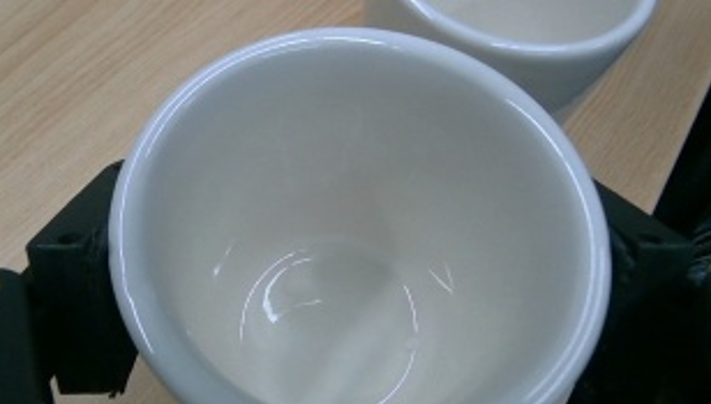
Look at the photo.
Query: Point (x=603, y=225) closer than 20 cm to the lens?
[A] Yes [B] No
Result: [A]
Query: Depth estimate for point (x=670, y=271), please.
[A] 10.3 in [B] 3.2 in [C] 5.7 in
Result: [B]
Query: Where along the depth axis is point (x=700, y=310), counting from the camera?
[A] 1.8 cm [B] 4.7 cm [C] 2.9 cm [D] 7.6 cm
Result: [D]
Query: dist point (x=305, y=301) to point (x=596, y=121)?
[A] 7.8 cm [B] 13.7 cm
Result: [B]
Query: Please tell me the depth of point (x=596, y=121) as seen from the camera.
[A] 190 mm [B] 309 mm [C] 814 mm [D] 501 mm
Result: [A]
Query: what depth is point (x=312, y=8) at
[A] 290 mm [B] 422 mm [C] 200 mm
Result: [C]
